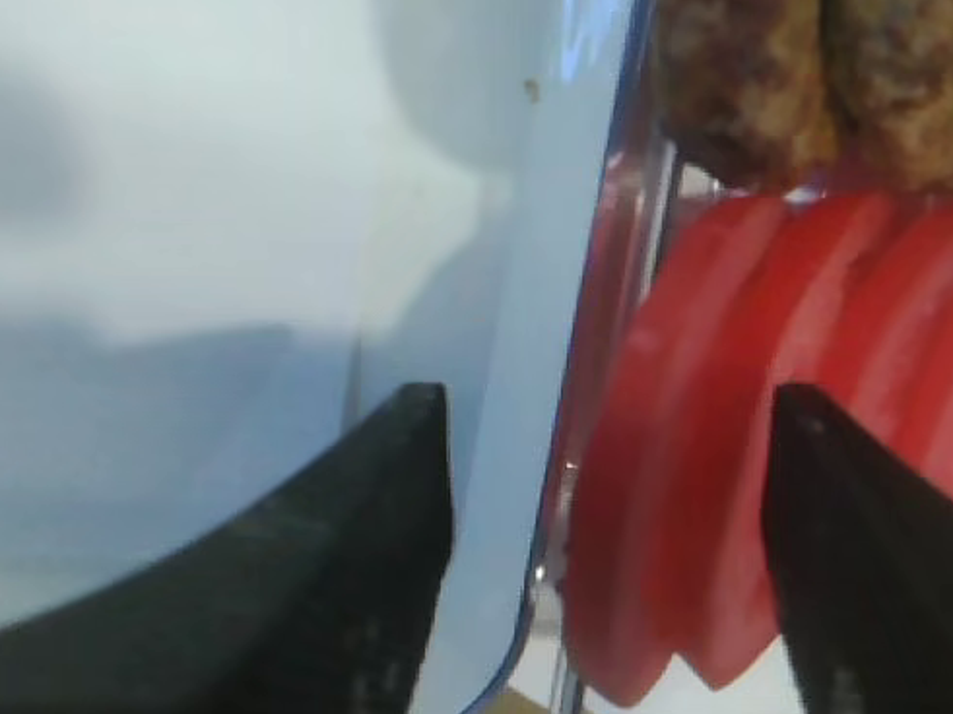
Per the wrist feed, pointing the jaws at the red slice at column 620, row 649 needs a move down.
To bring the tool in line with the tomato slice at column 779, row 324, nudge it right.
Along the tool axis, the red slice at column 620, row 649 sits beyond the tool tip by 6 mm.
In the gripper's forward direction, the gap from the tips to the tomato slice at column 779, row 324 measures 19 mm.
